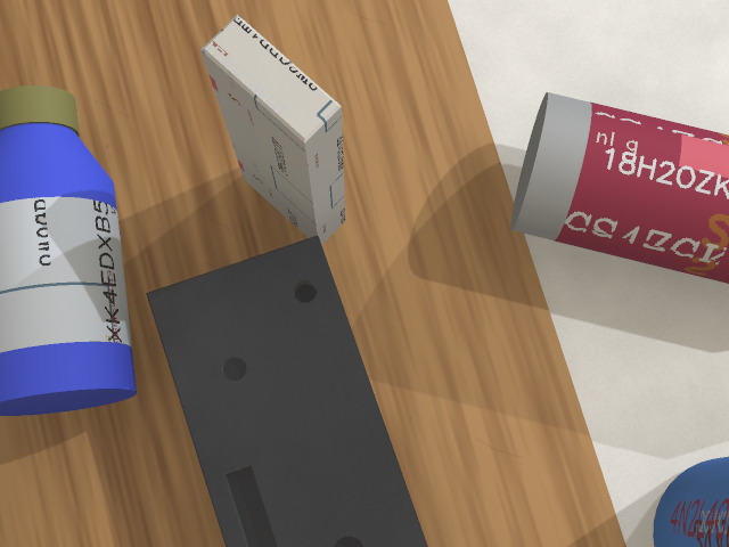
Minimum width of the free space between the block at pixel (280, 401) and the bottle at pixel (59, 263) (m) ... 0.009m
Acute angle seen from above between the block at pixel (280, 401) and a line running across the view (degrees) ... 71°
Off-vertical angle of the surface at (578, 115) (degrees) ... 60°
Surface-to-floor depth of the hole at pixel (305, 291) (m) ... 0.006m
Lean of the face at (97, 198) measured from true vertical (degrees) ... 29°
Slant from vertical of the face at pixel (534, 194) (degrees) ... 46°
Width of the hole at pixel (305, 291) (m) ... 0.007m
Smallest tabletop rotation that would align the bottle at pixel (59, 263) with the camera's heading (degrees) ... 11°
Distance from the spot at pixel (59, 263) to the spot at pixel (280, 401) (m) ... 0.082m
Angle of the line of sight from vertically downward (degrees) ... 12°
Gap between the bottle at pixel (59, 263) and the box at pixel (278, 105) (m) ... 0.043m
